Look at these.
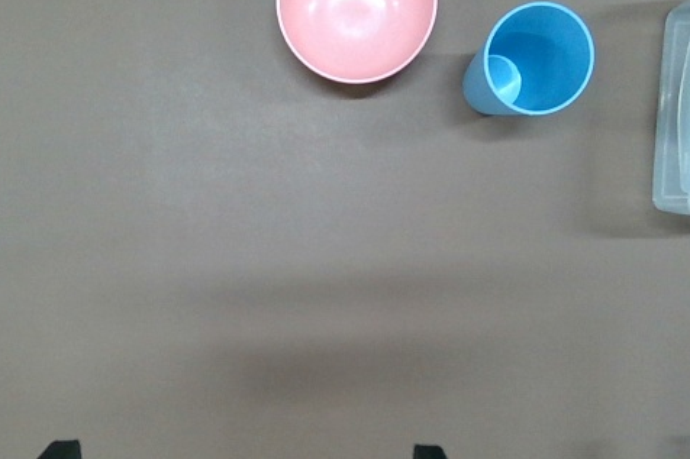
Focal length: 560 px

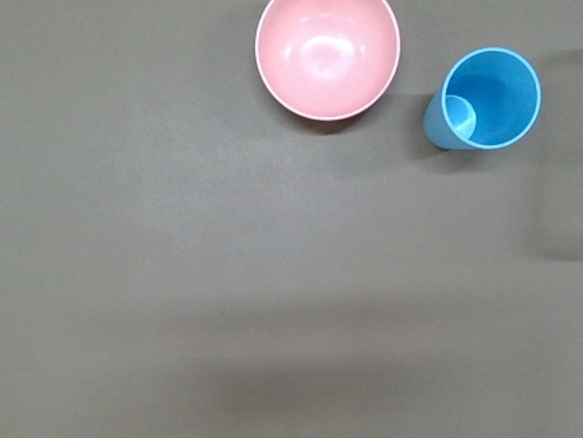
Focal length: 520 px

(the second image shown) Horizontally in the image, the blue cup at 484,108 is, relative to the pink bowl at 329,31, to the right.
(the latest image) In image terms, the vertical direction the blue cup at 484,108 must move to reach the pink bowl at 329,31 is up.
